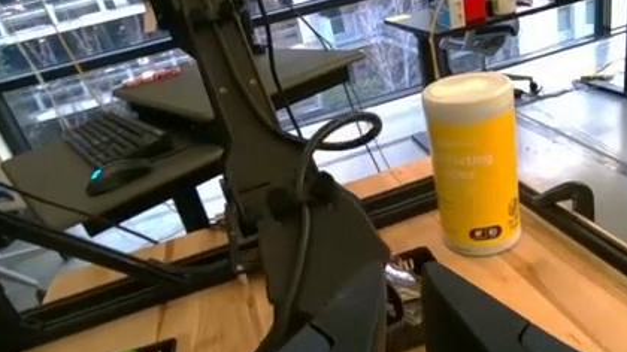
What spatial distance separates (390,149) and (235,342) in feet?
8.48

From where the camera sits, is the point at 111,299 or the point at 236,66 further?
the point at 111,299

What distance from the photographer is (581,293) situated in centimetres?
50.2

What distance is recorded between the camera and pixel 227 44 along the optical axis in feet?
1.28

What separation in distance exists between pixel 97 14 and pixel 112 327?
327.4 centimetres

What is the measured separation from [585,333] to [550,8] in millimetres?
2260

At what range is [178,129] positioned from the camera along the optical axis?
1159 mm

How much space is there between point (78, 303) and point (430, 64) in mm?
2168

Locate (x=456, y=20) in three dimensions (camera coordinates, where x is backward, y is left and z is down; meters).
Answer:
(-2.218, -0.666, -0.724)

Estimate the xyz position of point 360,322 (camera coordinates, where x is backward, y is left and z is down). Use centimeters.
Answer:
(-7.3, -0.7, 2.3)

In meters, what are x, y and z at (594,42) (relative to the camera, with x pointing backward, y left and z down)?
(-3.819, -2.333, -1.112)

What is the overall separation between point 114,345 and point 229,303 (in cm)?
15.1

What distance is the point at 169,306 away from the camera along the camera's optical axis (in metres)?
0.69

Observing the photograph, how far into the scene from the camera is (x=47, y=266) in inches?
106.68

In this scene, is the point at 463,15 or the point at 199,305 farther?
the point at 463,15

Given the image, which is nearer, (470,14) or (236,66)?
(236,66)

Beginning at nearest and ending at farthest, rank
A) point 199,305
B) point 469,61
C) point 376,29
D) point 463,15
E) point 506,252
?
point 506,252, point 199,305, point 463,15, point 469,61, point 376,29

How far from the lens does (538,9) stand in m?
2.25

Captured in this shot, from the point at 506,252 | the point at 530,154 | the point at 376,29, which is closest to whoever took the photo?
the point at 506,252

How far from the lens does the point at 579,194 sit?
63.0cm

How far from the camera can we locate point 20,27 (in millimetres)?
3414

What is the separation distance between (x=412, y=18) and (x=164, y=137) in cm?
184.4

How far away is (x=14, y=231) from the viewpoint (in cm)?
61.9
